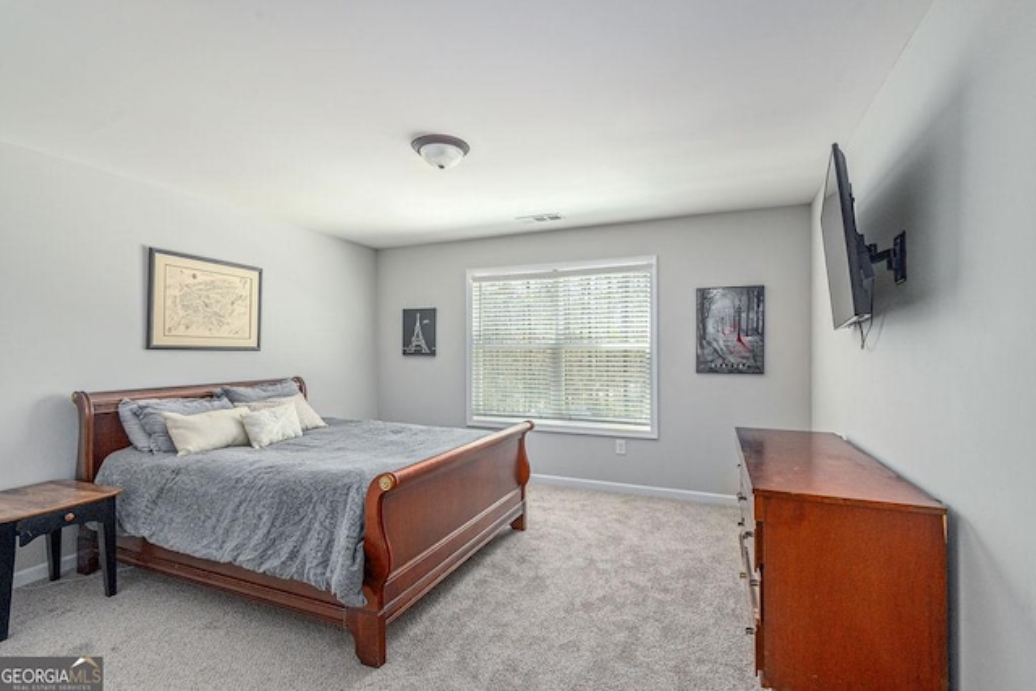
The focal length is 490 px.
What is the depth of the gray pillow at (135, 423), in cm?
299.6
